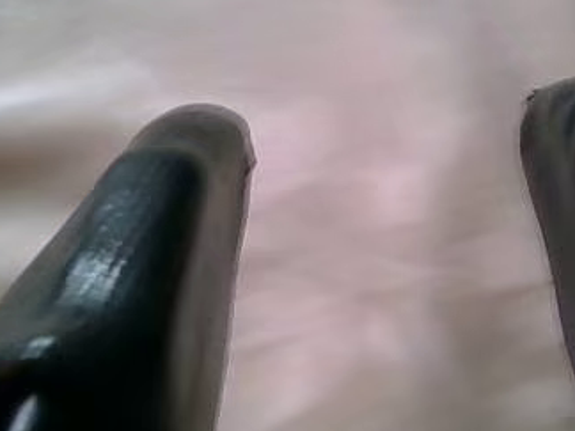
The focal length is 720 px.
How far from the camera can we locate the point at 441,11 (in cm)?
25.0

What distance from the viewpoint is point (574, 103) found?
82mm

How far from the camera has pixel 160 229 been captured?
65 millimetres

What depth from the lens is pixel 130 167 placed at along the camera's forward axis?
2.88 inches

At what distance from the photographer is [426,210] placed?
0.640 ft

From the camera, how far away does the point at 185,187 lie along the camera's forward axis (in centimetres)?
7.1

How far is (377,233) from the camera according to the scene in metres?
0.195

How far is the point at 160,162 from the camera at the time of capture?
0.073 metres
